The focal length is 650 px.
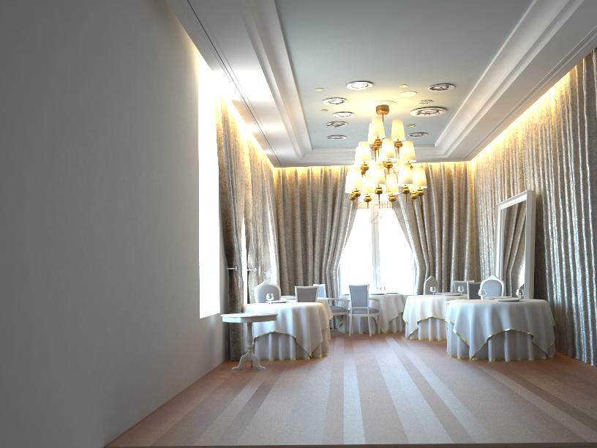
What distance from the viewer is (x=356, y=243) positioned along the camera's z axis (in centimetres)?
2310

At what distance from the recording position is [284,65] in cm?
916

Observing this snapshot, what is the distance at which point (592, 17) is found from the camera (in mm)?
7113

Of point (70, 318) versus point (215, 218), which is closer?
point (70, 318)

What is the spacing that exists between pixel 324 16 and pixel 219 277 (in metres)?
4.36

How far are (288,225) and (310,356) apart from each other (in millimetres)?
6663

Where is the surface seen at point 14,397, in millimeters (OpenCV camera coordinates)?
(-1632, 992, 3771)

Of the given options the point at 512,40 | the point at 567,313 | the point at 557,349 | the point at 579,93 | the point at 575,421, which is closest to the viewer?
the point at 575,421

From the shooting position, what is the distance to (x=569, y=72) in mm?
9335

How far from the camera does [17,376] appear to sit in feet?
12.5

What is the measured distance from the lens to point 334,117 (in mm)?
12460

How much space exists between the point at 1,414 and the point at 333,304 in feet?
42.1

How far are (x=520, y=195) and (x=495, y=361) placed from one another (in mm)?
3284

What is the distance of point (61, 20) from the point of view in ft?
14.7

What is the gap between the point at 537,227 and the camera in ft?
36.7

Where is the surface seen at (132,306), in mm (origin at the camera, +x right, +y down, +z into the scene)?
(-1497, 739, 5872)

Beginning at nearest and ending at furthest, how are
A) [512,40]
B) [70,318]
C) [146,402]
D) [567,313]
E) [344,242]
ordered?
1. [70,318]
2. [146,402]
3. [512,40]
4. [567,313]
5. [344,242]

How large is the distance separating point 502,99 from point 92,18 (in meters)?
7.33

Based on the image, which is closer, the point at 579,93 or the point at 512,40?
the point at 512,40

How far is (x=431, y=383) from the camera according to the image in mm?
7670

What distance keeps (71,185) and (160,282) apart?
237cm

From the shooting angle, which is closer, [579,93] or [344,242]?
[579,93]

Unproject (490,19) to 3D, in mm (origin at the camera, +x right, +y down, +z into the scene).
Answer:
(2323, -2473, 7760)
